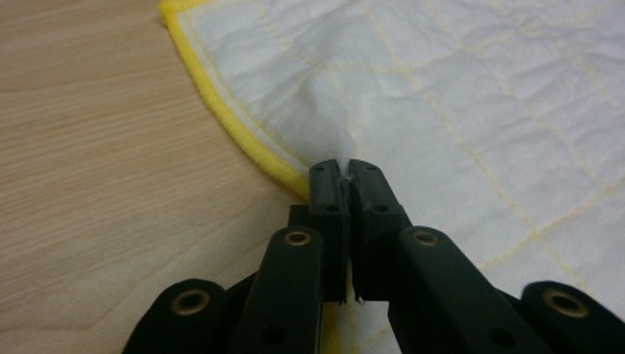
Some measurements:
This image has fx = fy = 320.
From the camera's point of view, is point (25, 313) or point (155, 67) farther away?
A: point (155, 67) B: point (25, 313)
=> A
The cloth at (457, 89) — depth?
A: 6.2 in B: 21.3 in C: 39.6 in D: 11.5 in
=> A
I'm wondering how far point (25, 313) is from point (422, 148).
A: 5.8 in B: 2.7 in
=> A
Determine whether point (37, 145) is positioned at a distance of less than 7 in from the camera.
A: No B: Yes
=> B
